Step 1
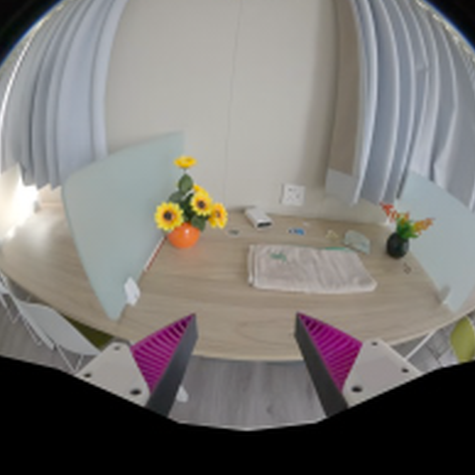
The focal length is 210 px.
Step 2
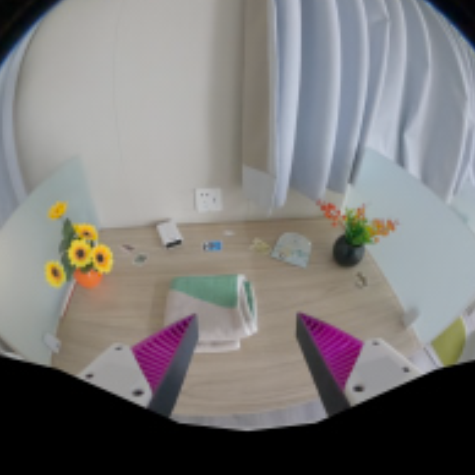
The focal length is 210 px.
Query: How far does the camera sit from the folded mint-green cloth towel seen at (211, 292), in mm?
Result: 501mm.
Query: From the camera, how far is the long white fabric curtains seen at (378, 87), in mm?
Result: 428mm.
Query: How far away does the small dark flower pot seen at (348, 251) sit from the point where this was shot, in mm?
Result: 569mm.
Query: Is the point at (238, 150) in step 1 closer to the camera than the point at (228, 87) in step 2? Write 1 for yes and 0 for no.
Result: 0
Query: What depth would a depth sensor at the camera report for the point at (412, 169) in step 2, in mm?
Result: 740mm.
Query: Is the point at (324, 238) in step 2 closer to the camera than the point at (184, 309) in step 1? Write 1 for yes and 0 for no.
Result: 0
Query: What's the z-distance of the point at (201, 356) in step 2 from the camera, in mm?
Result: 409mm.
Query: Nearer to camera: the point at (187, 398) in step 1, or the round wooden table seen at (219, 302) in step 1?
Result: The round wooden table seen at (219, 302) in step 1.
